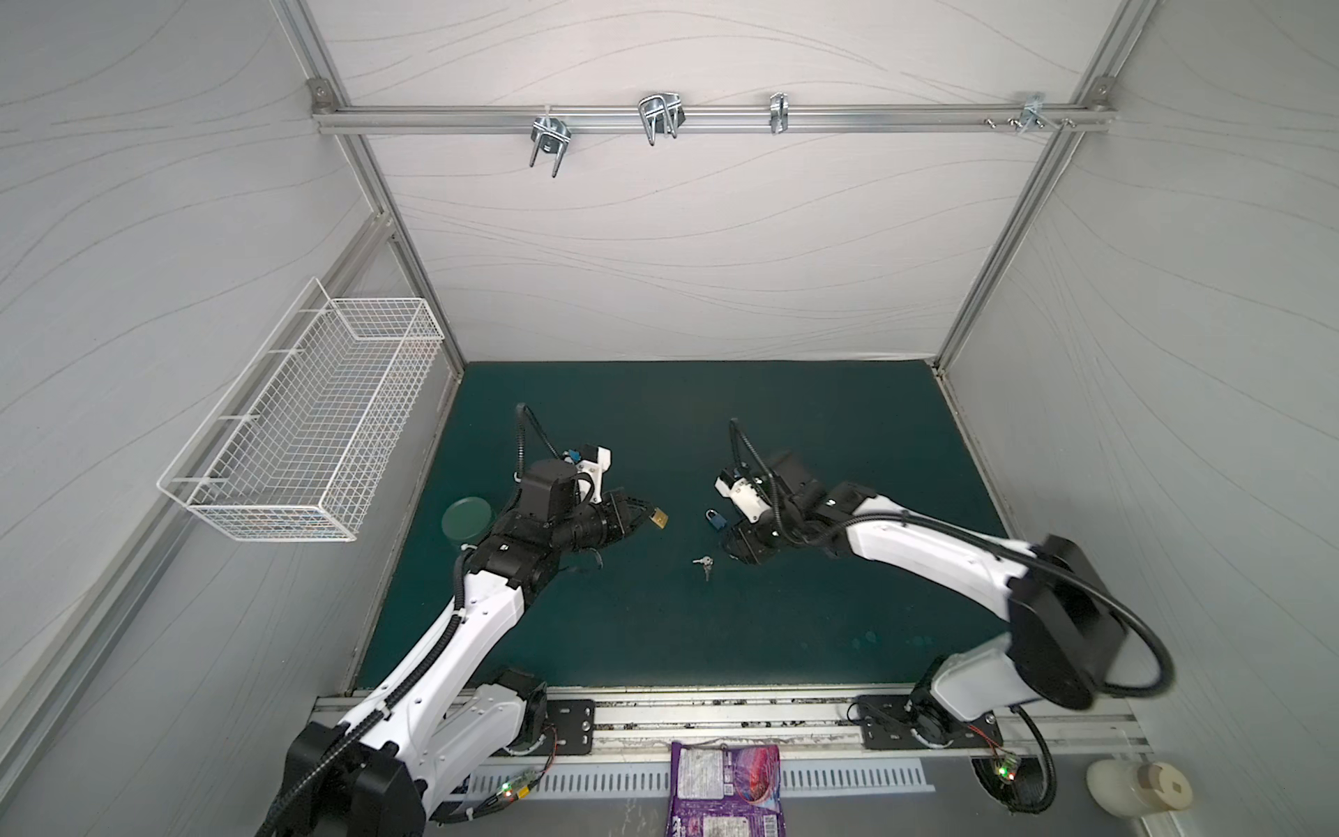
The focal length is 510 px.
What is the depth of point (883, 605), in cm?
87.2
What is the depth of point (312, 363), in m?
0.74
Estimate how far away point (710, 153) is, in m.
0.88
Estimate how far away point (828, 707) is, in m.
0.79
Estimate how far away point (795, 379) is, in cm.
122.8
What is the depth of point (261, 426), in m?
0.65
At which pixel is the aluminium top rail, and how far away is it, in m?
(331, 120), 0.789 m
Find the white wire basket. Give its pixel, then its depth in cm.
(302, 446), 69.8 cm
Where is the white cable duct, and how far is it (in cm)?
(486, 785), 70.9 cm
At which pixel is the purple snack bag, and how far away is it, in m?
(710, 786), 0.688 m
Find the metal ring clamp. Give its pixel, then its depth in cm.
(779, 120), 79.7 cm
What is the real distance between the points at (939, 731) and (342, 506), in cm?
78.4
